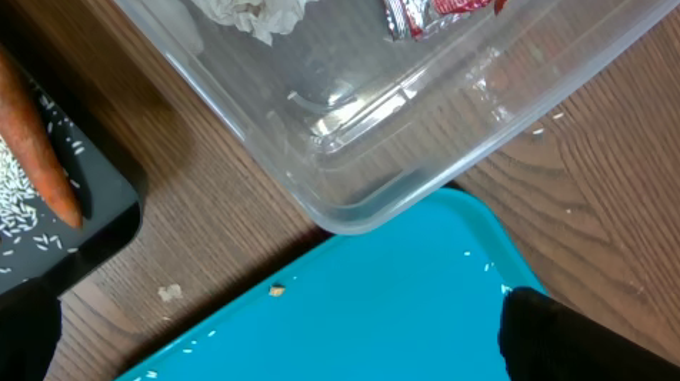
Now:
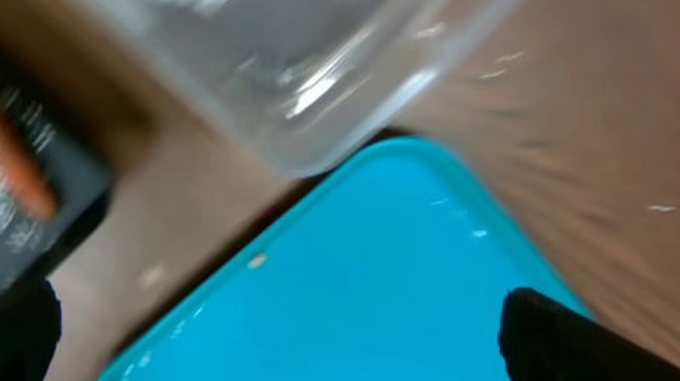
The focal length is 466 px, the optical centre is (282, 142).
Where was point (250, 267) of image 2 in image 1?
[271, 295]
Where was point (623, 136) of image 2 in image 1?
[668, 207]
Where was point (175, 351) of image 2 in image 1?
[183, 368]
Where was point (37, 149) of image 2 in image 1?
[70, 157]
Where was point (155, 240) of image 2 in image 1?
[176, 258]
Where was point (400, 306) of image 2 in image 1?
[414, 350]
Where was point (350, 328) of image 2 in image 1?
[361, 367]
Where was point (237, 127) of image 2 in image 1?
[273, 157]
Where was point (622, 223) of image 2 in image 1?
[654, 294]
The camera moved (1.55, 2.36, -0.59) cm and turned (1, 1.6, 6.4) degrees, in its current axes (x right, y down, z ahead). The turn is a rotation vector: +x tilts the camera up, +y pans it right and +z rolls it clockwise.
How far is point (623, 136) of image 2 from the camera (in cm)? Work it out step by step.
In image 1: (668, 207)
Lens distortion: small
Without the rotation = (668, 207) rotated by (-1, -1.6, -6.4) degrees = (652, 172)
Shift in y = 172 - 136 = 36 px
Pixels from centre = 172 - 142 = 30 px
Depth = (focal length * move down - pixels from centre * move ahead) / shift = (466 * 2.36 - 30 * (-0.59)) / 36 = (1099.76 - (-17.7)) / 36 = 1117.46 / 36 = 31.0 cm
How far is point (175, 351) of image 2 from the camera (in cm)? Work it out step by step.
In image 1: (183, 368)
Lens distortion: small
Without the rotation = (183, 368) rotated by (-1, -1.6, -6.4) degrees = (195, 390)
Shift in y = 390 - 351 = 39 px
Pixels from centre = 390 - 142 = 248 px
Depth = (focal length * move down - pixels from centre * move ahead) / shift = (466 * 2.36 - 248 * (-0.59)) / 39 = (1099.76 - (-146.32)) / 39 = 1246.08 / 39 = 32.0 cm
